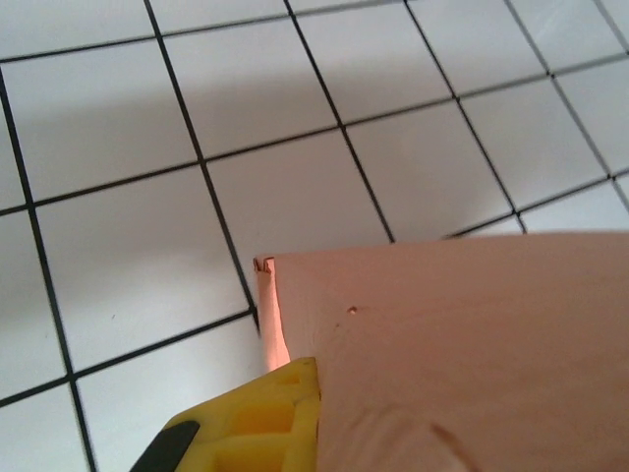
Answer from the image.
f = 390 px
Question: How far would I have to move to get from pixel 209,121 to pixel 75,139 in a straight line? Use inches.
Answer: 3.2 inches

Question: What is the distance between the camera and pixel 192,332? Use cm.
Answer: 21.8 centimeters

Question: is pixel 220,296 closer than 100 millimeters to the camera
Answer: nope

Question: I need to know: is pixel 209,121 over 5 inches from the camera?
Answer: yep

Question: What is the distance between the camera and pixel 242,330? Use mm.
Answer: 223 millimeters

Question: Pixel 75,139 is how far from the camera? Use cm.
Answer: 23.7 centimeters

